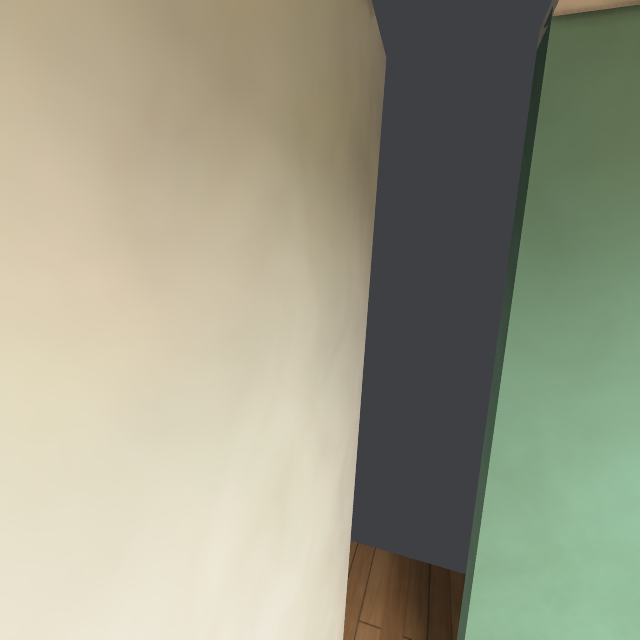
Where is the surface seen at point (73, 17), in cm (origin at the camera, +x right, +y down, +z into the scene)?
(-17.7, -21.7, 25.8)

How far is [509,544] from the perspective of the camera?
4.193ft

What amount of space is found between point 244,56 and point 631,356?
1.29 m

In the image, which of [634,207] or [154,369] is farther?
[634,207]

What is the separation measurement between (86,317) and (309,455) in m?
0.73

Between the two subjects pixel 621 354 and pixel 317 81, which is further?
pixel 621 354

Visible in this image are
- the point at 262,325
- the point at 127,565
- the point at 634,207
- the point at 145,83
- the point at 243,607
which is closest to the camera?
the point at 145,83

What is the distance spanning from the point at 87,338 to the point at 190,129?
0.24 metres

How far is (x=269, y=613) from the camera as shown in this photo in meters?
0.76

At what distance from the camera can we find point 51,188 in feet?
0.84

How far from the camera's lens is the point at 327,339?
968mm

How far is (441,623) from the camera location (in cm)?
214.5

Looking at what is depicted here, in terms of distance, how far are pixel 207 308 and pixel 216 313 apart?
21 mm

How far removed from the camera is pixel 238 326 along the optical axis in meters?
0.52

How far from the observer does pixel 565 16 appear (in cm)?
102.5

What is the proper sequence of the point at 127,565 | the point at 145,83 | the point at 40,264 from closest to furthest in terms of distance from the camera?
the point at 40,264
the point at 145,83
the point at 127,565

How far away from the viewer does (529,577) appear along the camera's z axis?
1.27 m

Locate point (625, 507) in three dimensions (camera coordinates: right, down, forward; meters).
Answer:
(0.975, 0.598, 1.148)

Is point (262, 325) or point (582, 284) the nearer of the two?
point (262, 325)

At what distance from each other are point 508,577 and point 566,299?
1010 mm

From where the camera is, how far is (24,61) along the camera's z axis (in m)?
0.23

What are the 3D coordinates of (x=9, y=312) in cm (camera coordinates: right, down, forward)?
(-20.6, -0.5, 23.9)

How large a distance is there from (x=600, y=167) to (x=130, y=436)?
1.34 meters
